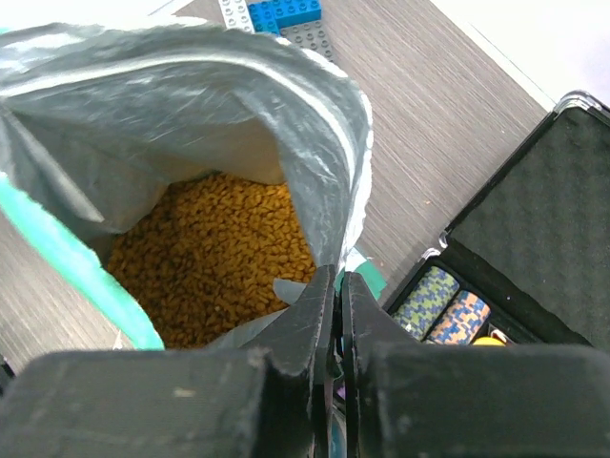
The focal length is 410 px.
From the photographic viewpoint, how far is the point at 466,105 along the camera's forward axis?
0.539 meters

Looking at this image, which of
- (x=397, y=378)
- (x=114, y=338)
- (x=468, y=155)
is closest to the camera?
(x=397, y=378)

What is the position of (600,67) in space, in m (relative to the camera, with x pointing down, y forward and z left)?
(-0.195, 0.460, -0.356)

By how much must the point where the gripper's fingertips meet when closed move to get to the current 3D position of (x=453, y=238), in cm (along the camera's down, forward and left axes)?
(-0.7, 30.0, -15.4)

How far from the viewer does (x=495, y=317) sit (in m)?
0.441

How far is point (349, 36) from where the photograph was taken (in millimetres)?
570

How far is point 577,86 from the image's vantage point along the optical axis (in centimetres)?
50.0

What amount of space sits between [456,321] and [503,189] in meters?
0.147

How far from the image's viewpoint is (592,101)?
0.293 m

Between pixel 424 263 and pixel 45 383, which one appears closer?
pixel 45 383

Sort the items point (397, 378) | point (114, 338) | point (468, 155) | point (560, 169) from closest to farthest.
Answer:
1. point (397, 378)
2. point (560, 169)
3. point (114, 338)
4. point (468, 155)

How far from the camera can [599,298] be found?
38.3 centimetres

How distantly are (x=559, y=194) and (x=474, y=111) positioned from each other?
0.223 meters

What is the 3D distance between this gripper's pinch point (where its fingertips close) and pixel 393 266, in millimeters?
354

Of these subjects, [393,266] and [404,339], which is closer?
[404,339]

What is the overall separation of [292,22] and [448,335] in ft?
1.469

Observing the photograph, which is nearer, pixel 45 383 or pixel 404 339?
pixel 45 383

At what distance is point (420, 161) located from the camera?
1.709ft

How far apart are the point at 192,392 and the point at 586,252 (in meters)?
0.435

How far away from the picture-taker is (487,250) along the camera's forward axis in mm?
433

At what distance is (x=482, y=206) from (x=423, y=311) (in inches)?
4.96

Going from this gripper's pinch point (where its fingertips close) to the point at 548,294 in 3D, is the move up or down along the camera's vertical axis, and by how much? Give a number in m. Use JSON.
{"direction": "down", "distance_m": 0.053}

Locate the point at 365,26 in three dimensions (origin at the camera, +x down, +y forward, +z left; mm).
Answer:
(-286, 574, -86)

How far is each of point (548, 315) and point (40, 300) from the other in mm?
571

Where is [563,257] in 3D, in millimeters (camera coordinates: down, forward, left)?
(28, 384, -257)

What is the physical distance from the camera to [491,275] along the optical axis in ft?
1.437

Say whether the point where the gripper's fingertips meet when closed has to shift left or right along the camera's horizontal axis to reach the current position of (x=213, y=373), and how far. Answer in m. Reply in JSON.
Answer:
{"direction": "left", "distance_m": 0.019}
